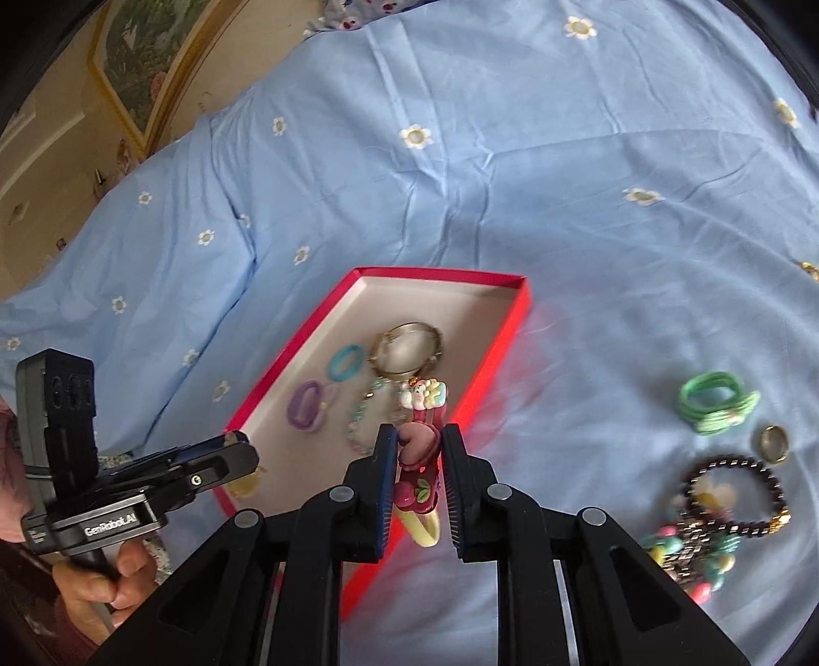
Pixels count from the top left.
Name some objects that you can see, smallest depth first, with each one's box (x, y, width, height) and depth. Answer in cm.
- red box: [215, 267, 316, 352]; 25.9 cm
- metal bangle: [367, 322, 76, 60]; 26.1 cm
- purple hair tie: [287, 380, 36, 50]; 26.4 cm
- blue hair tie: [326, 344, 39, 39]; 29.4 cm

